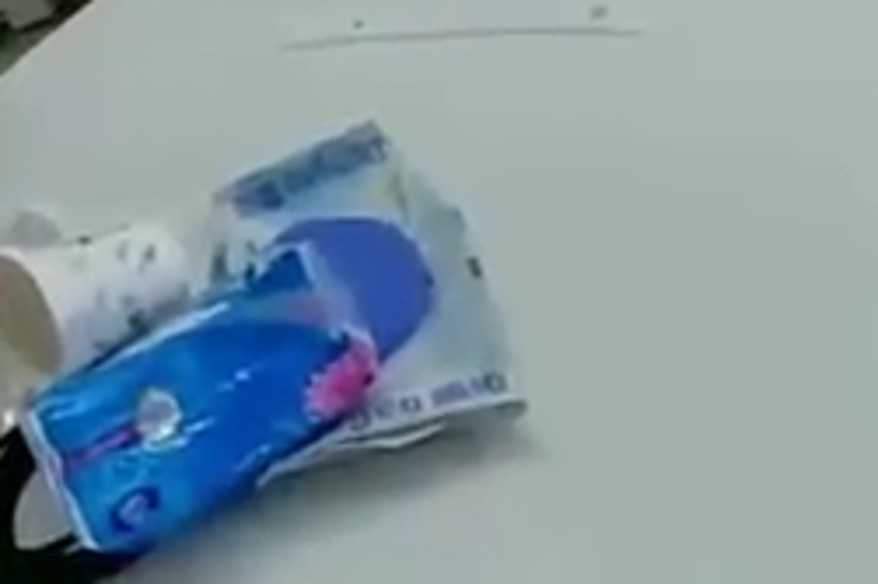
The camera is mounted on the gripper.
1. If the camera had to face the blue packet at pixel (x=148, y=438) squarely, which way would it rotate, left or right? Answer in JSON.
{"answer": "left"}
2. Should a rope on the paper cup be pulled rightwards to centre it in the frame? Answer in JSON.
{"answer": "yes"}
3. In a coordinate system for this image where y increases upward, would the blue packet at pixel (x=148, y=438) get a lower y value than the paper cup? Answer in JSON.
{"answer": "yes"}
4. Should the operator aim the camera further left or right to frame the paper cup in the middle? Answer in JSON.
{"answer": "left"}
